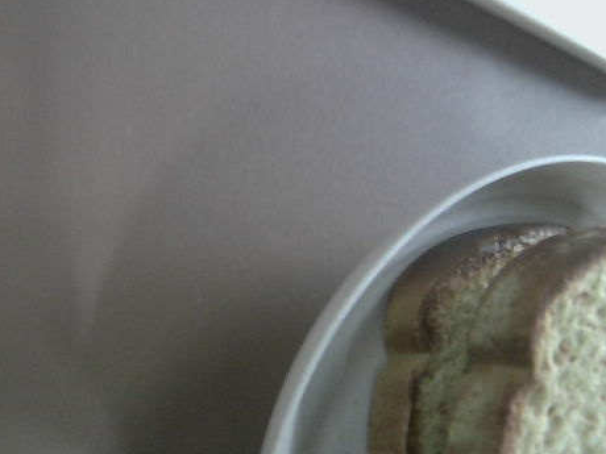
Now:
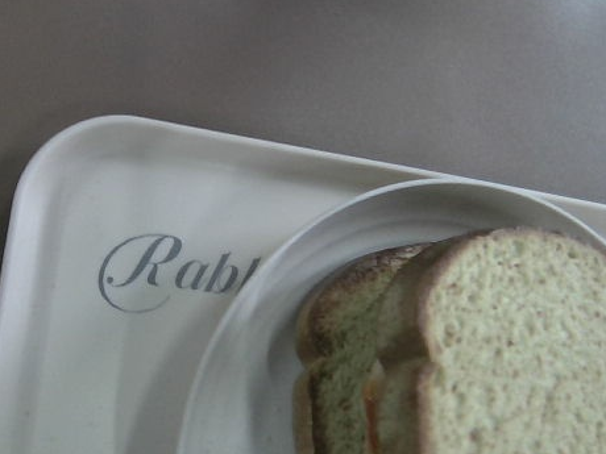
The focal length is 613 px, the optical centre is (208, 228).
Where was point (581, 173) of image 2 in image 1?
out of view
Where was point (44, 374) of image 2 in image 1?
out of view
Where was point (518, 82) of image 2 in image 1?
out of view
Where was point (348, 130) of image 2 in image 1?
out of view
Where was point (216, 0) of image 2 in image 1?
out of view
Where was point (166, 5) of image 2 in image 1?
out of view
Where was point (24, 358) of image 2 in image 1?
out of view
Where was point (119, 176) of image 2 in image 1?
out of view
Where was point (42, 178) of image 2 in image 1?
out of view
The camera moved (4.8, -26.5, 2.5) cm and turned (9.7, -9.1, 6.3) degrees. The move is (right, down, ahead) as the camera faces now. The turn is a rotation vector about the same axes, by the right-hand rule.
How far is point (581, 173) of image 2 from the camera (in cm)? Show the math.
Match in image 1: out of view, so can't triangulate
Depth by eye ~ 26.6 cm
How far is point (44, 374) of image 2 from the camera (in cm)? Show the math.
Match in image 1: out of view, so can't triangulate
Depth by eye ~ 19.6 cm
